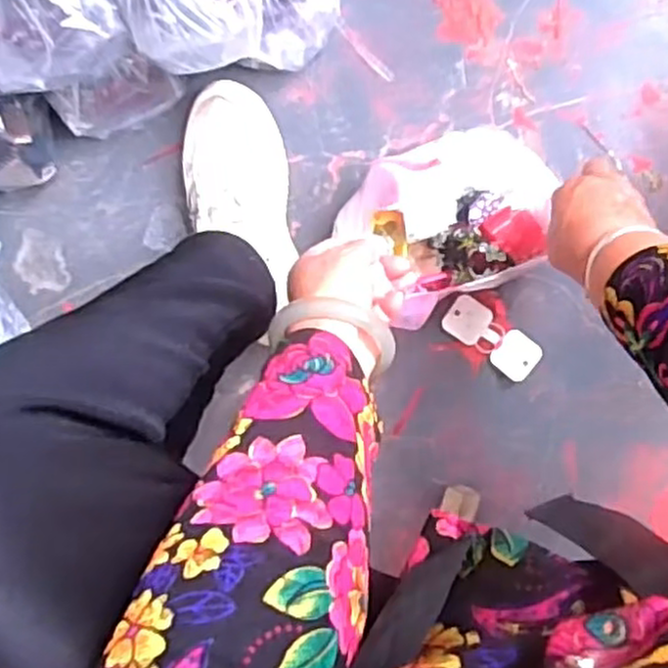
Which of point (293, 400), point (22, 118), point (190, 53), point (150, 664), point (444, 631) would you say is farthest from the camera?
point (22, 118)

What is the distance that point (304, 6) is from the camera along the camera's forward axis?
0.631 meters

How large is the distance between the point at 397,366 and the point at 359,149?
21.1 cm

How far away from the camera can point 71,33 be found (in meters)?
0.582

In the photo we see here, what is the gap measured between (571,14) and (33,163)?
1.679ft

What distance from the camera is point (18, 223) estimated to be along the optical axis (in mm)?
773

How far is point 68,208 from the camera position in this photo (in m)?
0.759

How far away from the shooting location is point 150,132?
73.3 cm

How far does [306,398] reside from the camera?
385 mm

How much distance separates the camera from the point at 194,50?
60.2 cm

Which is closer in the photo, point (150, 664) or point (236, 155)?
point (150, 664)

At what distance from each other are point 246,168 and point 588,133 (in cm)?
31.6

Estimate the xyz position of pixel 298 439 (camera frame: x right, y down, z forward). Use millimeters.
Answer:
(-15, 51, 369)

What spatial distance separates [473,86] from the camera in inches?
26.38

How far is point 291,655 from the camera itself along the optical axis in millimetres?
304

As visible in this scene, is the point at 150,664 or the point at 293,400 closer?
the point at 150,664

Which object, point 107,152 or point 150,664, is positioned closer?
point 150,664

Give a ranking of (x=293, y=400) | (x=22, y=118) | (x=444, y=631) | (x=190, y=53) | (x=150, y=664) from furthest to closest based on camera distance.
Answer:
1. (x=22, y=118)
2. (x=190, y=53)
3. (x=293, y=400)
4. (x=444, y=631)
5. (x=150, y=664)

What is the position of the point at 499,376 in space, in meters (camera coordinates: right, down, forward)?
(0.165, 0.039, 0.702)

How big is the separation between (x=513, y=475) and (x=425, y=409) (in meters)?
0.112

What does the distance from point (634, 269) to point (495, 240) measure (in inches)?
8.67

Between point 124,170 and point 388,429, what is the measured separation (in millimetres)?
364

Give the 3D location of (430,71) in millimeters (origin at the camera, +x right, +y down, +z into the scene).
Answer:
(94, -248, 676)
